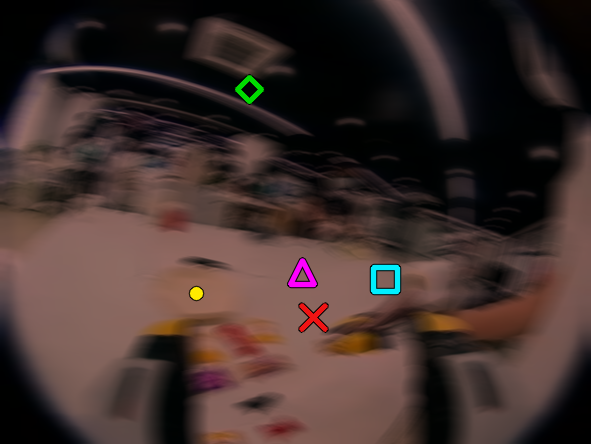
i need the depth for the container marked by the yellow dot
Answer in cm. 42.7
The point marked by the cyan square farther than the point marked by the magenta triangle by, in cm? 26.6
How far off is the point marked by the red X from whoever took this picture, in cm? 51.2
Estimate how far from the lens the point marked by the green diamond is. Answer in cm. 293.5
